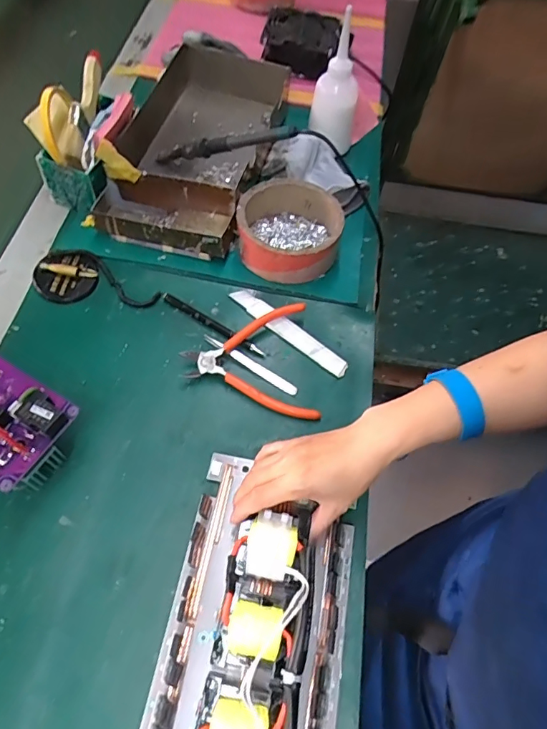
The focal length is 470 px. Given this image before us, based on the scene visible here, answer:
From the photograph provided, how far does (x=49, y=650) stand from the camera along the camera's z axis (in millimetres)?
363

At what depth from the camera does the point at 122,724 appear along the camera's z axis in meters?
0.35

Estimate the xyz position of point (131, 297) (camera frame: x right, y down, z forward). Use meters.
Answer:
(-0.161, -0.076, 0.529)

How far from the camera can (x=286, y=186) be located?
0.57m

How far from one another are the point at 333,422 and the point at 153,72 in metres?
0.61

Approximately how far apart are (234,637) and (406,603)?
0.18 metres

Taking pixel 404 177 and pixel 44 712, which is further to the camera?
pixel 404 177

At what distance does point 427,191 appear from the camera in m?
1.38

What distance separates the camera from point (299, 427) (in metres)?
0.47

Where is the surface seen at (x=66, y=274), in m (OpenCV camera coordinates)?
(-0.231, -0.101, 0.523)

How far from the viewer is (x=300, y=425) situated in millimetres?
471

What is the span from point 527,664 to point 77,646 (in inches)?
12.86

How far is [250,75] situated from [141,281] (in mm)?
382

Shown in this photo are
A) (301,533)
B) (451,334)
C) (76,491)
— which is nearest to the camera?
(301,533)

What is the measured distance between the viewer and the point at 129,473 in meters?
0.43

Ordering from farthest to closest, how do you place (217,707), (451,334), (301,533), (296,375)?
1. (451,334)
2. (296,375)
3. (301,533)
4. (217,707)

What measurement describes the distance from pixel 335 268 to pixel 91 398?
31.7cm

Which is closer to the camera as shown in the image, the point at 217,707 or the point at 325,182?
the point at 217,707

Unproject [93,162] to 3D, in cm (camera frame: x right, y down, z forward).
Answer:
(-20.6, -23.0, 53.4)

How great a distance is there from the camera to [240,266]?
22.30 inches

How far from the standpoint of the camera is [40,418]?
0.37 meters

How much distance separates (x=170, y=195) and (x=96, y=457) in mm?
314

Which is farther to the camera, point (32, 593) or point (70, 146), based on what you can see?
point (70, 146)
